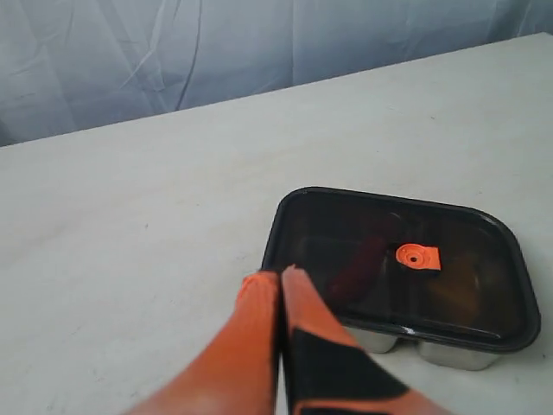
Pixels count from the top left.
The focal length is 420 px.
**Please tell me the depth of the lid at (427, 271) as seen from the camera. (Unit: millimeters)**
Approx. 373 millimeters

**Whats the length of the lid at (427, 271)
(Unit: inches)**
Approx. 9.1 inches

